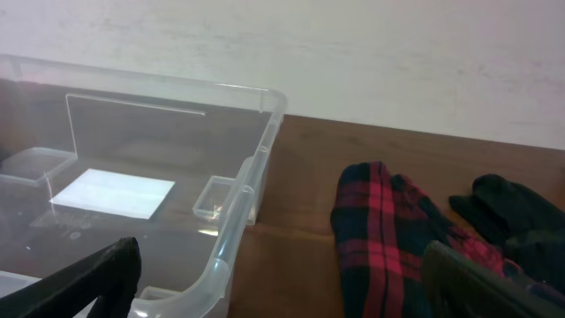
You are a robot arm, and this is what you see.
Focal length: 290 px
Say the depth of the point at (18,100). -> It's 367 mm away.
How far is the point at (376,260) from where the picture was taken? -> 246 mm, roughly.
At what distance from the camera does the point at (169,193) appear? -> I'd estimate 348 mm.
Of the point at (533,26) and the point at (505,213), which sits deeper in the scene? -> That's the point at (533,26).
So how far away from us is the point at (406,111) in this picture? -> Looks like 581 mm.
